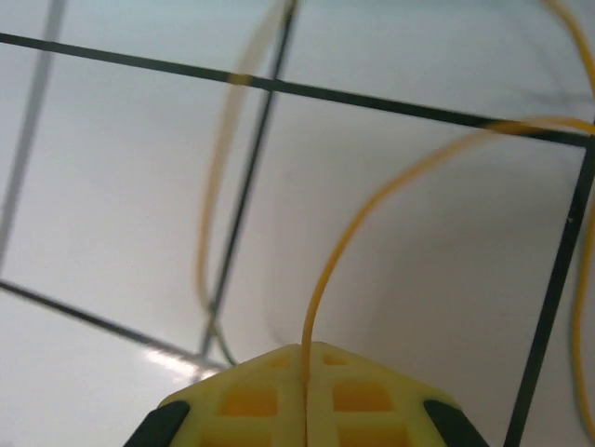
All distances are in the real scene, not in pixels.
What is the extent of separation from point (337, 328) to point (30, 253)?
0.419 ft

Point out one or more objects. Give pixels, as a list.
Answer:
- tan-yellow wire (357,220)

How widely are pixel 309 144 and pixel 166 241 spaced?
2.46 inches

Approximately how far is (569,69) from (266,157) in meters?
0.095

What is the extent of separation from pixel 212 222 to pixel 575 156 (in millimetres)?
115

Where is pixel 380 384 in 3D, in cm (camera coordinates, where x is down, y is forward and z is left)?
(3.0, 7.0, -1.6)

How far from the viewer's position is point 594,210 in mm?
104

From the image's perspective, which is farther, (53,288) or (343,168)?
(53,288)

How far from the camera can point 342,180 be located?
0.395ft

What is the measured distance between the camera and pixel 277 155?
4.96 inches

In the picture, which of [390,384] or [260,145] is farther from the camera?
[260,145]

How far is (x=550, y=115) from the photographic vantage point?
107 mm

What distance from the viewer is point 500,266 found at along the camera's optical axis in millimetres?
109

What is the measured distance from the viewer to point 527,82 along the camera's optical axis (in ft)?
0.357

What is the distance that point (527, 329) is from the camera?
0.107m

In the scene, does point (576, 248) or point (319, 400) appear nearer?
point (319, 400)

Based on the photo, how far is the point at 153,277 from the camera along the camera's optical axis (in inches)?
5.33

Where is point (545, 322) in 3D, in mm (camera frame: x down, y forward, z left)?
(28, 106, -72)
